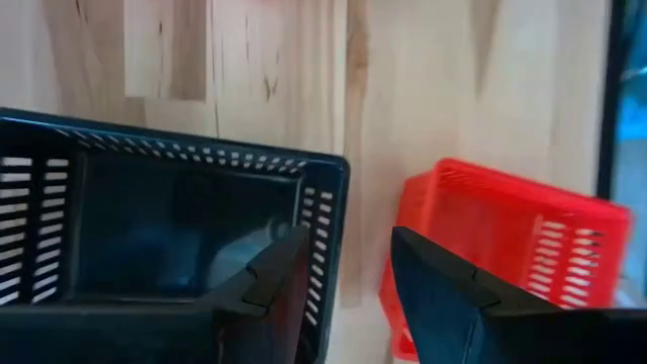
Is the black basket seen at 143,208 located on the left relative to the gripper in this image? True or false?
true
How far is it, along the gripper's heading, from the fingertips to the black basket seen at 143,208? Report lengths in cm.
7.9 cm
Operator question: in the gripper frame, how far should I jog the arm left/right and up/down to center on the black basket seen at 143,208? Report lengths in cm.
left: 11.8 cm, down: 2.3 cm
